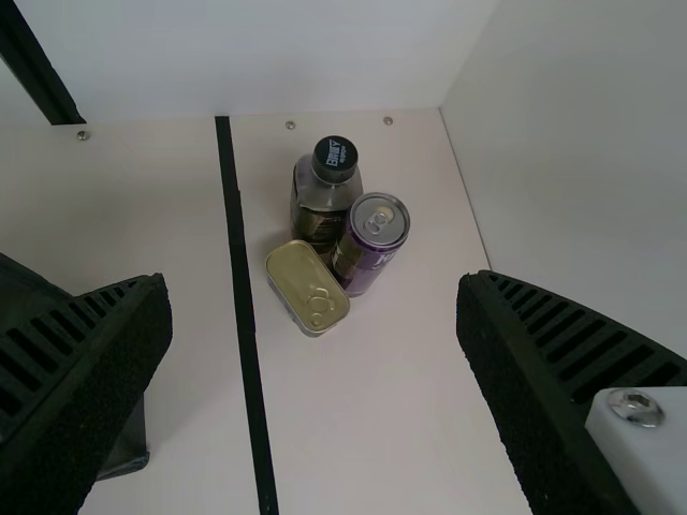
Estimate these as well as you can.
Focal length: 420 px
If the left and right halves of the photo were swapped, would the long black strip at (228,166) end up in the right half? Answer: yes
Which side should I shove the long black strip from, right or left, so it slides out of the frame across the more distant side edge? Answer: left
